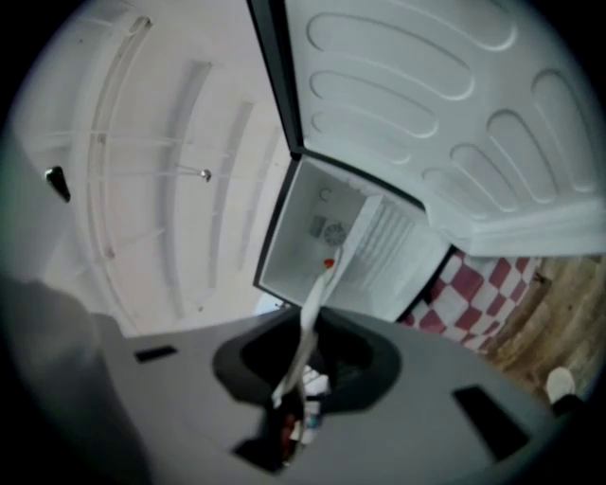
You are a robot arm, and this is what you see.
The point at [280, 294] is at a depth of 41.8 cm.
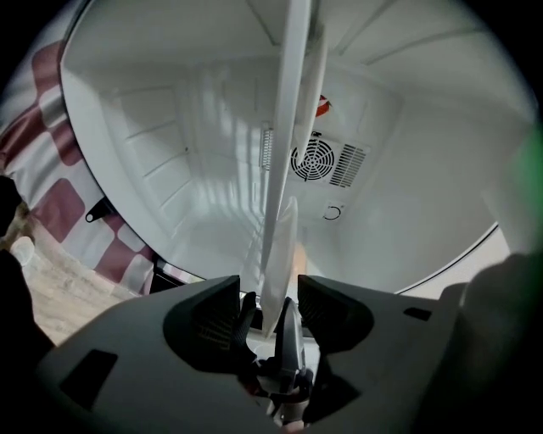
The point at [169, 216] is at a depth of 21.2 cm.
